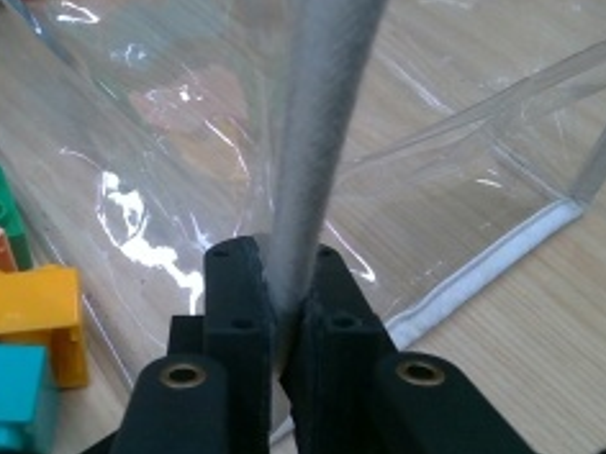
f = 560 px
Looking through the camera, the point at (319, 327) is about 0.078 meters away.
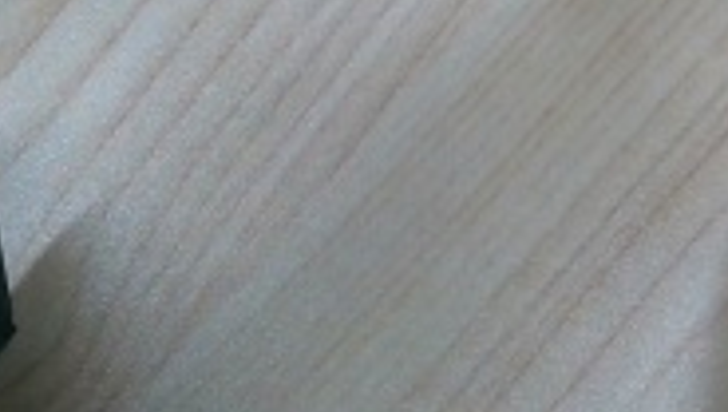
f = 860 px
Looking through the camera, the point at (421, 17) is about 0.111 meters away.
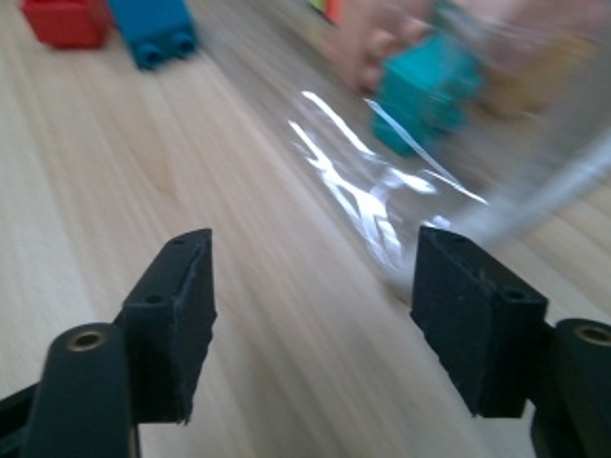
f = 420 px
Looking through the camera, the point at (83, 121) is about 0.173 meters away.
